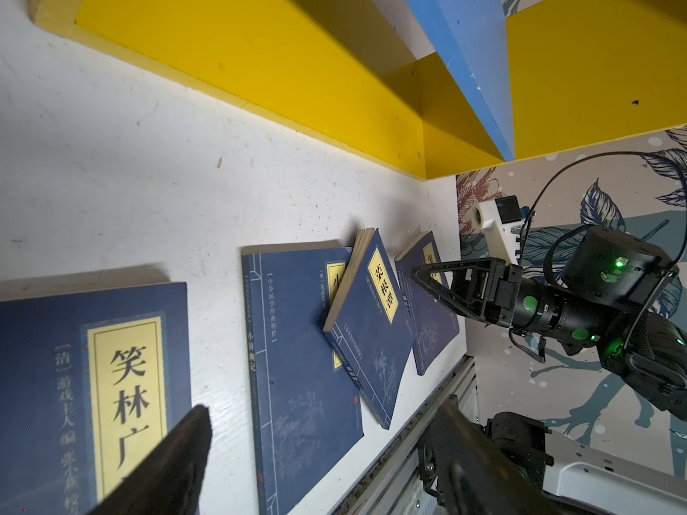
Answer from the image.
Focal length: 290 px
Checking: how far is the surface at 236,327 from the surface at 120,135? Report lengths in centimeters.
12.8 centimeters

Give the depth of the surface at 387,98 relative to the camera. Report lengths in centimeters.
40.5 centimeters

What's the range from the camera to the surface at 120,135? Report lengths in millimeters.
146 millimeters

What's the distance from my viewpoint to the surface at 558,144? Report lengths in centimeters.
42.3 centimeters

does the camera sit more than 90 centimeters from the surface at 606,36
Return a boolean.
false

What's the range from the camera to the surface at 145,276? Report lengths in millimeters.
153 millimeters

